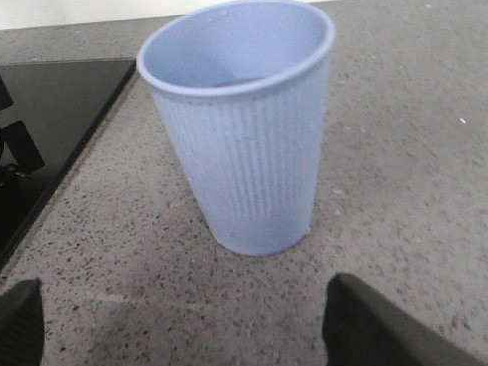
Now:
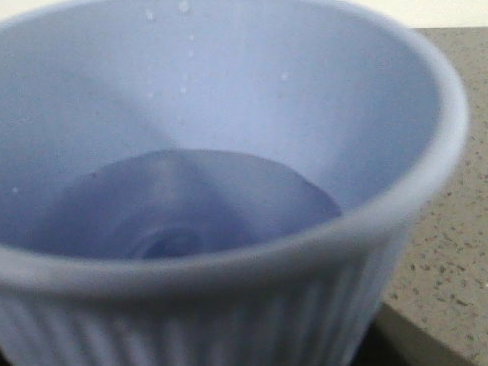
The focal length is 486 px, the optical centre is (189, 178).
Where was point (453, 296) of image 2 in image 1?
[404, 153]
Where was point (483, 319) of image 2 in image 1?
[418, 163]
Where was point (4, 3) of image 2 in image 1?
out of view
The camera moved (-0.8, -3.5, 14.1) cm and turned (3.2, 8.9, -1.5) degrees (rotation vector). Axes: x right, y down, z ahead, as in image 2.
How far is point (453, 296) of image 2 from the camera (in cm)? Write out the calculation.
In image 1: (404, 153)
Lens distortion: small
Corrected for the turn = (404, 153) rotated by (-3.2, -8.9, 1.5) degrees = (319, 185)
Disparity in x = 319 - 453 = -134 px
Pixels from centre = 319 - 189 = 130 px
Depth = (focal length · move right - pixels from centre · move ahead) / disparity = (486 · (-0.8) - 130 · 14.1) / (-134) = (-388.8 - 1833) / (-134) = -2221.8 / (-134) = 16.6 cm
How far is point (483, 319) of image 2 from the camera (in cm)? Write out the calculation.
In image 1: (418, 163)
Lens distortion: small
Corrected for the turn = (418, 163) rotated by (-3.2, -8.9, 1.5) degrees = (331, 195)
Disparity in x = 331 - 483 = -152 px
Pixels from centre = 331 - 189 = 142 px
Depth = (focal length · move right - pixels from centre · move ahead) / disparity = (486 · (-0.8) - 142 · 14.1) / (-152) = (-388.8 - 2002.2) / (-152) = -2391 / (-152) = 15.7 cm
